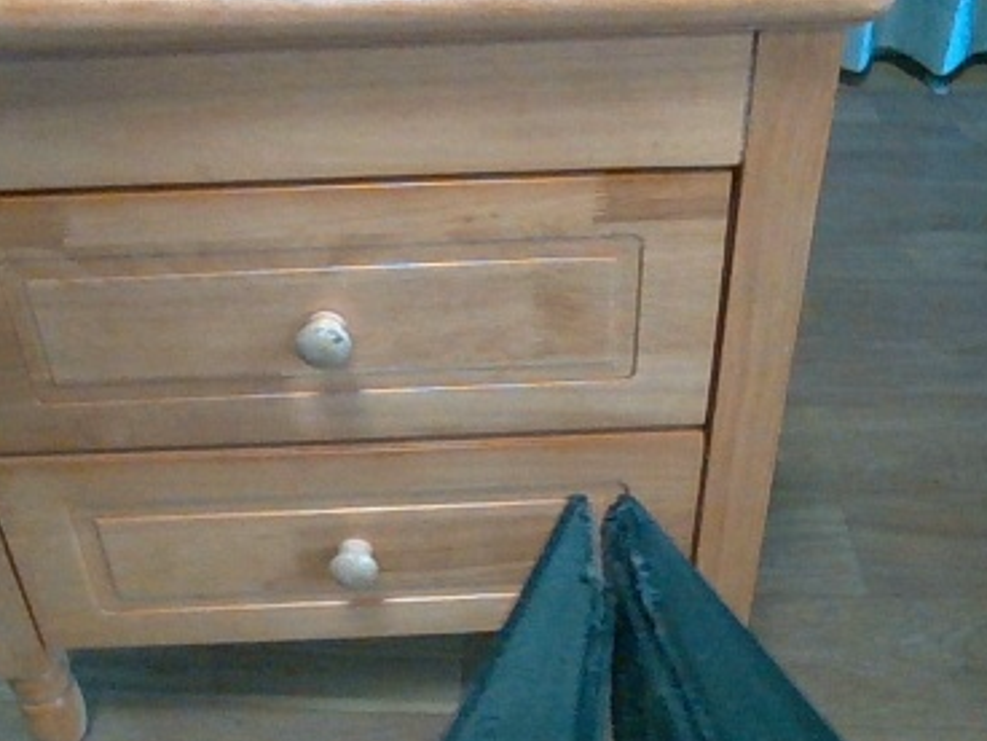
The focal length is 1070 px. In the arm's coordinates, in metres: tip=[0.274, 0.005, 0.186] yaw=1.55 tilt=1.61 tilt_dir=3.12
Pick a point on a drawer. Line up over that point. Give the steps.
Drawer: at (323, 310)
Going straight down, the gripper lands: below the image
Offset right in the image ≈ -0.093 m
Offset up in the image ≈ 0.351 m
Image right, in the arm's axes = (cos(yaw), sin(yaw)) = (cos(1.55), sin(1.55)) = (0.021, 1.000)
Image up, in the arm's axes = (-sin(yaw), cos(yaw)) = (-1.000, 0.021)
Move = offset right · image right + offset up · image up = -0.093 · (0.021, 1.000) + 0.351 · (-1.000, 0.021) = (-0.353, -0.086) m
Target = tip + move = (0.274, 0.005) + (-0.353, -0.086) = (-0.079, -0.081) m
Length of the move = √((-0.353)² + (-0.086)²) = 0.363 m
Lined up before moving (within 0.02 m)? 0.363 ≥ 0.02, so no
